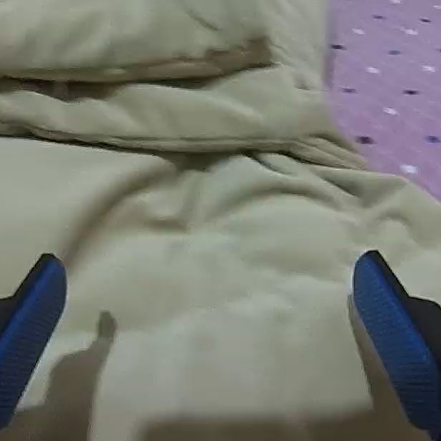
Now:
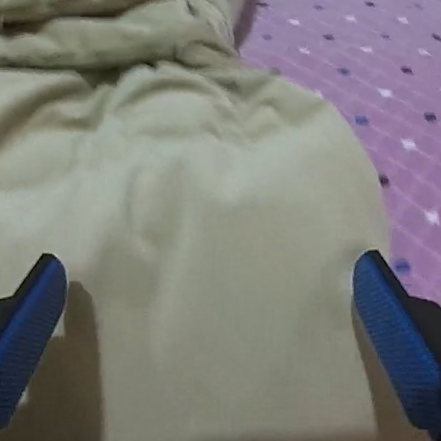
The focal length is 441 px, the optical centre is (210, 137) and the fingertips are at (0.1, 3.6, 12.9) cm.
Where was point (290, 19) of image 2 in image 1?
[369, 67]
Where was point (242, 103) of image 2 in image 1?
[364, 211]
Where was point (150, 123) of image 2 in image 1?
[266, 241]
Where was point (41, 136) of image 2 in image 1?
[127, 243]
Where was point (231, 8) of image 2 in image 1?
[319, 62]
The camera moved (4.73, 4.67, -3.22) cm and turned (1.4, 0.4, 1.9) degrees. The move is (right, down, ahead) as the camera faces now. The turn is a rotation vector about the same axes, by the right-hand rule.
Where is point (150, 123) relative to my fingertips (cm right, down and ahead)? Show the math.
Same point in image 1: (266, 241)
Lens distortion: small
Without the rotation = (266, 241) rotated by (-1.4, -0.4, -1.9) degrees = (267, 250)
Parallax in y = 250 − 123 = 127 px
Pixels from centre = 250 − 137 = 113 px
Depth = (focal length × move down − pixels from centre × move ahead) / parallax = (441 × 4.67 − 113 × (-3.22)) / 127 = (2059.47 − (-363.86)) / 127 = 2423.33 / 127 = 19.1 cm
Right of the camera = (x − centre x) × depth / focal length = (150 − 210) × 19.1 / 441 = -2.6 cm
Down from the camera = (y − centre y) × depth / focal length = (123 − 137) × 19.1 / 441 = -0.6 cm
From the fingertips = (right, down, depth) − fingertips = (-2.6, -0.6, 19.1) − (0.1, 3.6, 12.9) = (-2.7, -4.2, 6.2) cm
Between the fingers? no
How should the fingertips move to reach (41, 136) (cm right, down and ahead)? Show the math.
Same point in image 1: (127, 243)
Lens distortion: small
Without the rotation = (127, 243) rotated by (-1.4, -0.4, -1.9) degrees = (127, 257)
Parallax in y = 257 − 136 = 121 px
Pixels from centre = 257 − 137 = 120 px
Depth = (focal length × move down − pixels from centre × move ahead) / parallax = (441 × 4.67 − 120 × (-3.22)) / 121 = (2059.47 − (-386.4)) / 121 = 2445.87 / 121 = 20.2 cm
Right of the camera ≈ -8.1 cm
Down from the camera ≈ 0.0 cm
From the fingertips = (right, down, depth) − fingertips = (-8.1, 0.0, 20.2) − (0.1, 3.6, 12.9) = (-8.2, -3.6, 7.3) cm
Between the fingers? no
